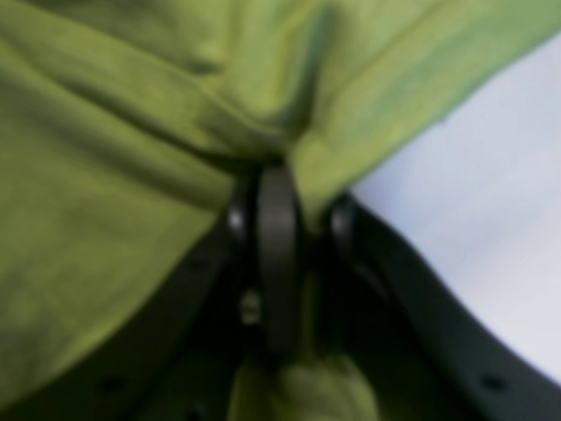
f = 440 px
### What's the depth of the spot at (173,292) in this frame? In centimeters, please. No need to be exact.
8 cm

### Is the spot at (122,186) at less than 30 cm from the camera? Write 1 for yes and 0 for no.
1

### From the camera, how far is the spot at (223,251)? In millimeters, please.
89 mm

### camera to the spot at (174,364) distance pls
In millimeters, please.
62 mm

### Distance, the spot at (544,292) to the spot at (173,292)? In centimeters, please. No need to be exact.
11 cm

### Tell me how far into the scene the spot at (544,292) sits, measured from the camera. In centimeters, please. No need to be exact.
13 cm

